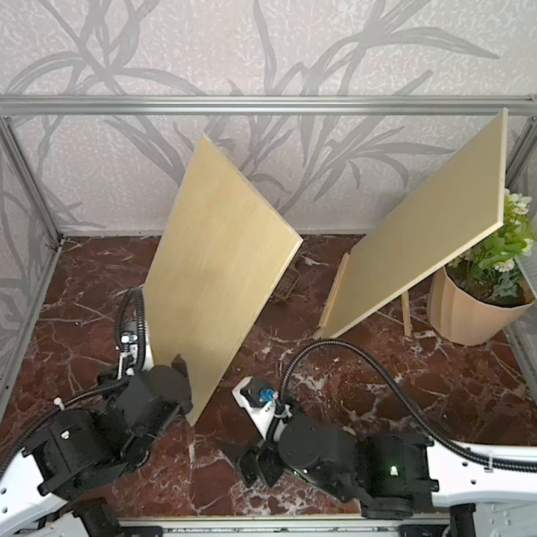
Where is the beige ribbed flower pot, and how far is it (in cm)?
(458, 315), 92.4 cm
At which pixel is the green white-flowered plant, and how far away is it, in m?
(492, 269), 0.942 m
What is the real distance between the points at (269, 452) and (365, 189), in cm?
78.6
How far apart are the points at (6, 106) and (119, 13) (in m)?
0.33
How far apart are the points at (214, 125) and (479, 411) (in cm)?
84.4
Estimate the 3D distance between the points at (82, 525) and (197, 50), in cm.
86.4
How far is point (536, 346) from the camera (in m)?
1.05
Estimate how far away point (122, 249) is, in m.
1.20
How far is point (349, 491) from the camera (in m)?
0.49
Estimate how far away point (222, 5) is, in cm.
83.4
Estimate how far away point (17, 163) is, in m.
1.05
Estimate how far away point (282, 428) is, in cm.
60.1
